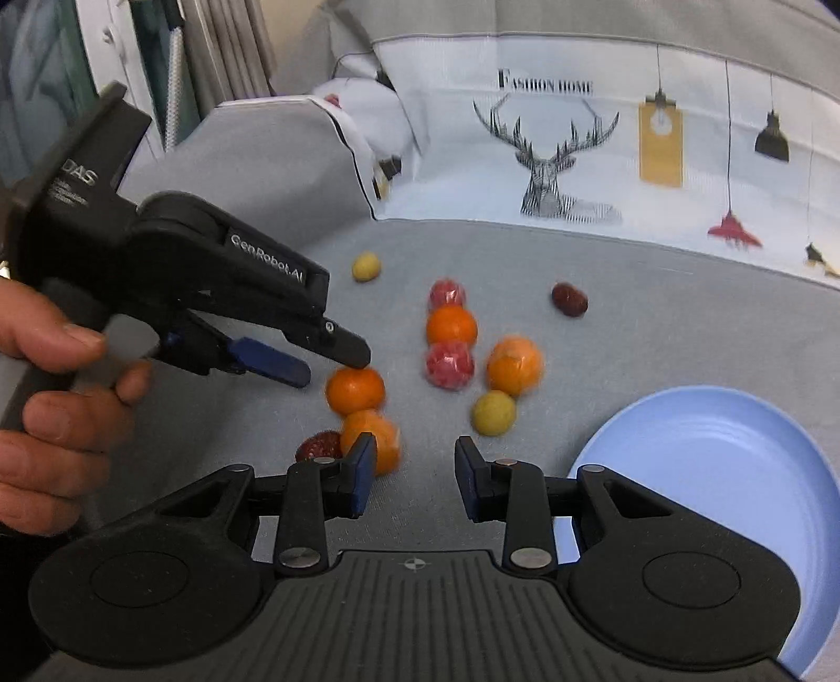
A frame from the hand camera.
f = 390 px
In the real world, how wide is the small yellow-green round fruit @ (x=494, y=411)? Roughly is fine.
1 inch.
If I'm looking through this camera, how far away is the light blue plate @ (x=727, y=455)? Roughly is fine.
7 inches.
